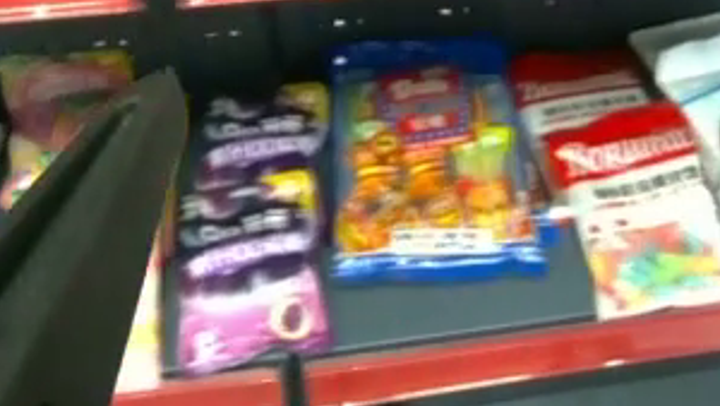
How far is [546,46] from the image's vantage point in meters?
0.751

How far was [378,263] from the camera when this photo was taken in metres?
0.613

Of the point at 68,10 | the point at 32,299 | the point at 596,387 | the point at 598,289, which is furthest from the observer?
the point at 596,387

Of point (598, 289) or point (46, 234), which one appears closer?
point (46, 234)

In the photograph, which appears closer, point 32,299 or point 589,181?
point 32,299

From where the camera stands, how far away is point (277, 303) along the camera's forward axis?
0.611 metres

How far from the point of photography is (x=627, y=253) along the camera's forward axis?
24.13 inches

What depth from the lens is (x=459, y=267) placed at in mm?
613

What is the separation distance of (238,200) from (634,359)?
1.136ft

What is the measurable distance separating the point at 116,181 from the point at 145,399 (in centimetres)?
53.9

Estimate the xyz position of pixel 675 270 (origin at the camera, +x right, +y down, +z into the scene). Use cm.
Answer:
(24.9, 5.3, 60.6)

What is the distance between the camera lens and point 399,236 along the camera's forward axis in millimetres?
618

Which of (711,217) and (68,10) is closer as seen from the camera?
(68,10)

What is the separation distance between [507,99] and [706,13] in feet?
0.785

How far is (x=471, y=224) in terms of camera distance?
620 millimetres

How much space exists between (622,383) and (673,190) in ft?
1.434

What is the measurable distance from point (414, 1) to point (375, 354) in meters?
0.316

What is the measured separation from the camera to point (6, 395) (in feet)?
0.259

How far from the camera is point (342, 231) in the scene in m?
0.624

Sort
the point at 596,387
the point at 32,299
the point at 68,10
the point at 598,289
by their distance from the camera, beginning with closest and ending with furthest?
the point at 32,299
the point at 68,10
the point at 598,289
the point at 596,387

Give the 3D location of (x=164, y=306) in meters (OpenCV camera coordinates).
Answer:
(-0.149, 0.078, 0.629)

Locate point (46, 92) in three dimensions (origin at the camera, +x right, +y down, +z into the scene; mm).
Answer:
(-283, -101, 735)
